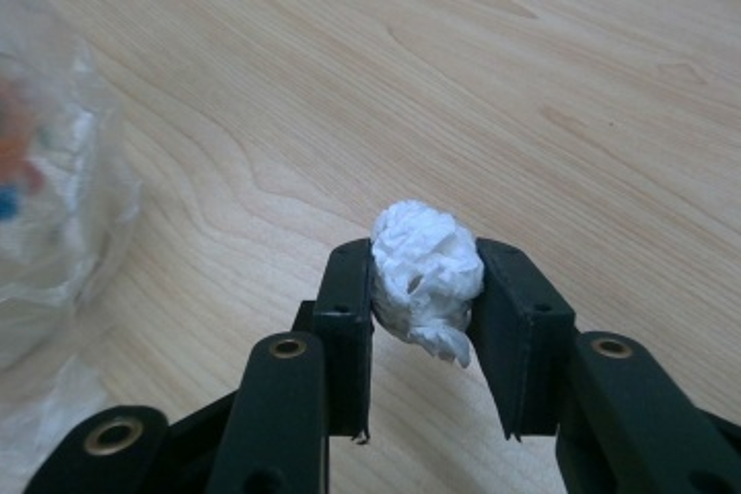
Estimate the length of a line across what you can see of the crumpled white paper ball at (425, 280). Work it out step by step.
True size ≈ 2.1 cm
Edges: (375, 272), (480, 290)
Size in the image = √((480 - 375)² + (290 - 272)²) = 107 px
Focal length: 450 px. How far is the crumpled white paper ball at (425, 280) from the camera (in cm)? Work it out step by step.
Depth = focal length · true size / size in the image = 450 · 2.1 / 107 = 8.8 cm
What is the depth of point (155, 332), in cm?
16.4
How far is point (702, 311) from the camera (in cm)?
15.5
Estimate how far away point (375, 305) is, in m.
0.092
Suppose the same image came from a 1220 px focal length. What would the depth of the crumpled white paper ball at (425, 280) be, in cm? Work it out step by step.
Depth = focal length · true size / size in the image = 1220 · 2.1 / 107 = 23.9 cm
